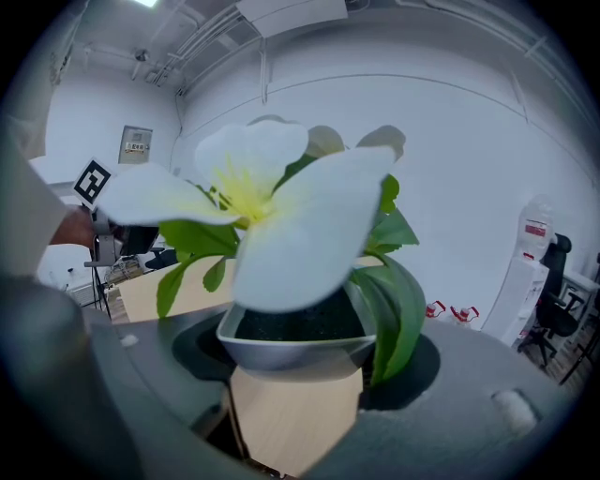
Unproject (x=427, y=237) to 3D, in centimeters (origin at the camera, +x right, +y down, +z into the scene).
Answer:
(83.3, 1.5, 73.6)

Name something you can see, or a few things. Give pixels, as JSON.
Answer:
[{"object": "small grey pot", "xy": [298, 338]}]

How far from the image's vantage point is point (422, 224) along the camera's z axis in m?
0.74

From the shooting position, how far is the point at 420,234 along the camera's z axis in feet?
2.47

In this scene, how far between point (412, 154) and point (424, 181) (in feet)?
0.62

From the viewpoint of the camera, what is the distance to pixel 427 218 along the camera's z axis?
2.349 feet

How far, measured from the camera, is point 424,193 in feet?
2.30

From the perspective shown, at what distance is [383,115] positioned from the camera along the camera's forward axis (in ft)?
2.27

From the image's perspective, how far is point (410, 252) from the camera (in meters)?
0.79

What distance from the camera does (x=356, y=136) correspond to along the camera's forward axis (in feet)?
2.61

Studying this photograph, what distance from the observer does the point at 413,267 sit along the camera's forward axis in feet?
2.61

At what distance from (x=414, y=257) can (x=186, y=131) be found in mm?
3091

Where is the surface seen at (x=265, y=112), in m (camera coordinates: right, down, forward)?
(-0.296, -1.089, 1.007)
